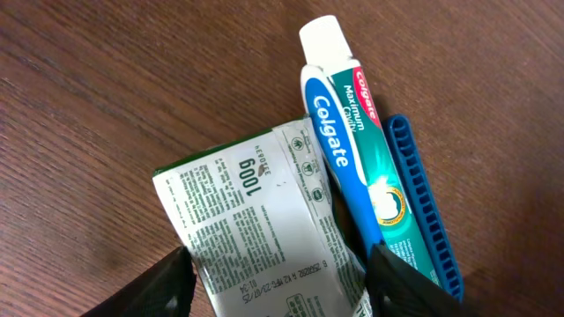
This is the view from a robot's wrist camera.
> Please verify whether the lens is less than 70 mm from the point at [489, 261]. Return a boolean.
false
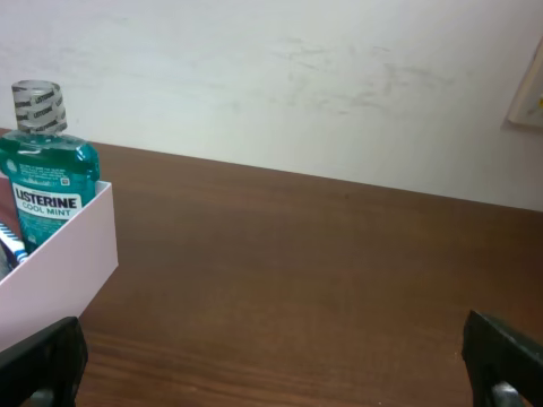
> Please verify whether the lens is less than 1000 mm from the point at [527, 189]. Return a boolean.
true
